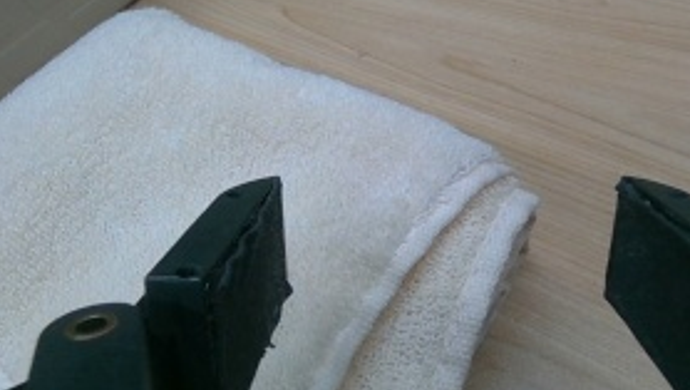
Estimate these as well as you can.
Prompt: Which is further into the scene, the point at (490,105) or the point at (160,192)?
Response: point at (490,105)

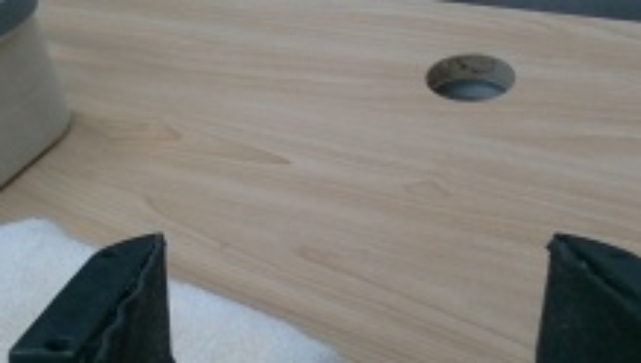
Prompt: Which is further into the scene, the point at (484,206) or the point at (247,326)?
Response: point at (484,206)

